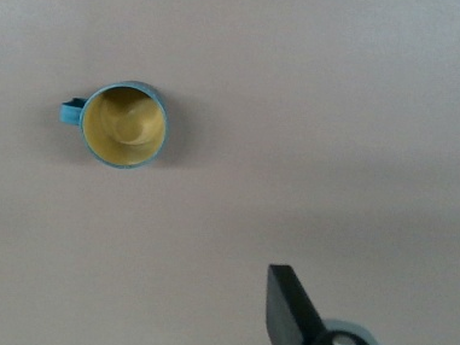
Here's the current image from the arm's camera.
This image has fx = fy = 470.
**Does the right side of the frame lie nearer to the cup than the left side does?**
no

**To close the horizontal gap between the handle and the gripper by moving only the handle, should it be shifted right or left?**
right

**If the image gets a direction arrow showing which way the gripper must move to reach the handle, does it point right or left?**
left

